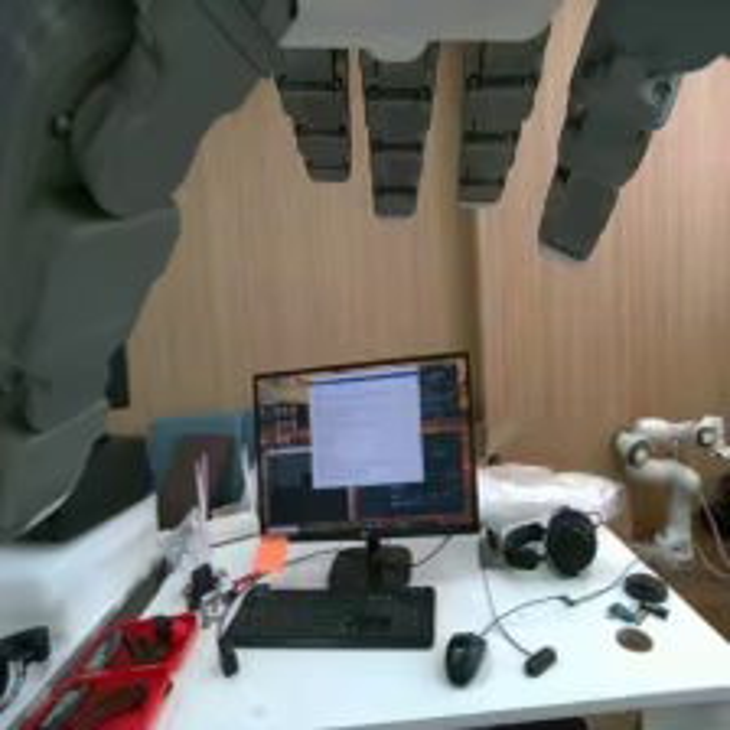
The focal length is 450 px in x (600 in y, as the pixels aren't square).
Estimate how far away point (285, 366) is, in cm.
272.1
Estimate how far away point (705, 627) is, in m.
0.808
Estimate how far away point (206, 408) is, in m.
2.730
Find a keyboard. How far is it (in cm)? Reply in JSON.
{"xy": [268, 617], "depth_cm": 95.3}
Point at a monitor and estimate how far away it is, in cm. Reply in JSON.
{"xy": [369, 451], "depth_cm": 107.3}
